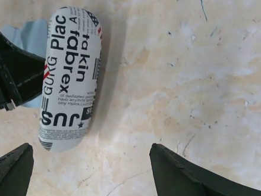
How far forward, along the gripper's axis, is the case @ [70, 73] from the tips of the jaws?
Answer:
108 millimetres
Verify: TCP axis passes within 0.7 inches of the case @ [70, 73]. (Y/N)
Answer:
N
